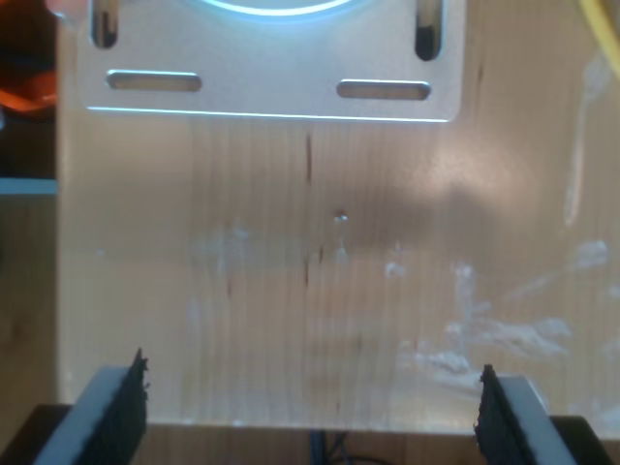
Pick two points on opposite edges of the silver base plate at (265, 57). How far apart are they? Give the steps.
True span ≈ 12.5 cm
Opposite edges: (77, 60), (462, 60)
Apparent span = 462 − 77 = 385 px
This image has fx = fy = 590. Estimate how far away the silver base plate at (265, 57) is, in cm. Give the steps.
Depth = focal length × true span / apparent span = 590 × 12.5 / 385 = 19.2 cm
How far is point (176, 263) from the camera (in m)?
0.205
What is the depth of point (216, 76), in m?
0.195
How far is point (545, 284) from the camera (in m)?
0.206
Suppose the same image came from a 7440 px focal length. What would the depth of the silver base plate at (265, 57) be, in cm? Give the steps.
Depth = focal length × true span / apparent span = 7440 × 12.5 / 385 = 241.6 cm
